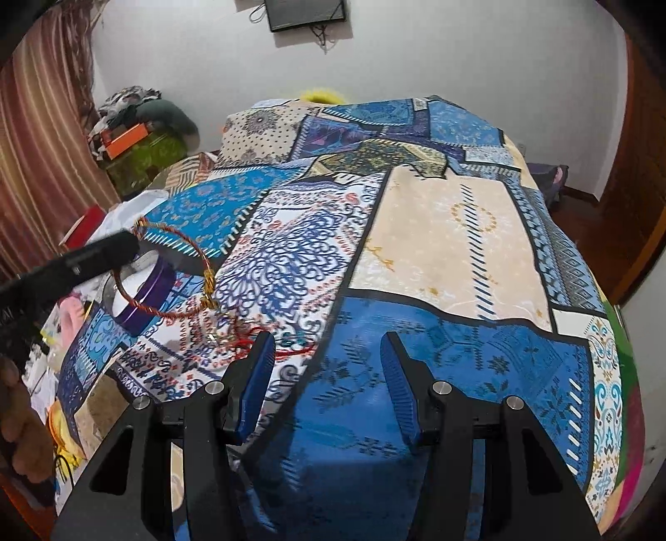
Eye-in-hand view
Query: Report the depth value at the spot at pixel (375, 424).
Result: 0.100 m or so.
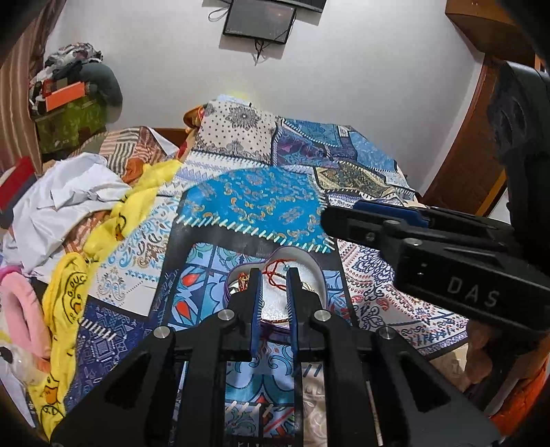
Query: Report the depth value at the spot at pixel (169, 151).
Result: 0.791 m or so.
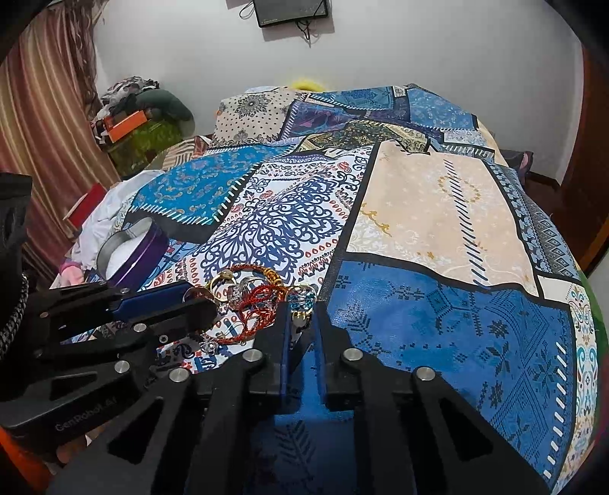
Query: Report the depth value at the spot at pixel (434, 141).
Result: 0.330 m or so.
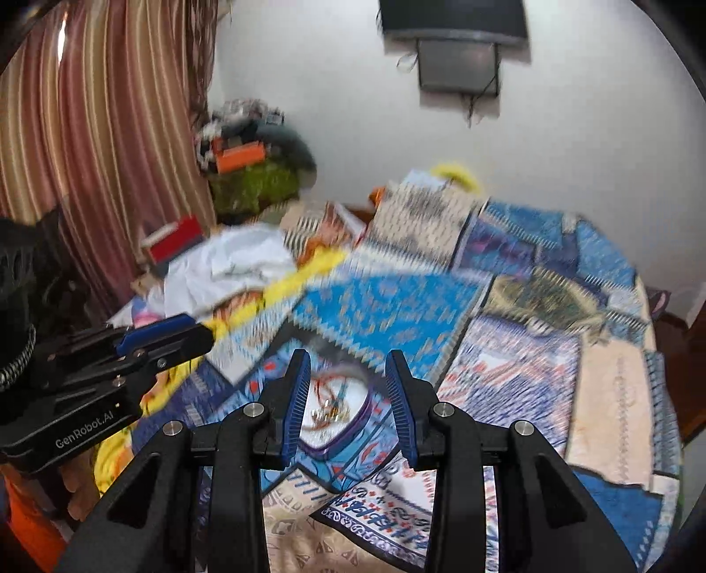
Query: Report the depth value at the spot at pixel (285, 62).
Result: 1.250 m or so.
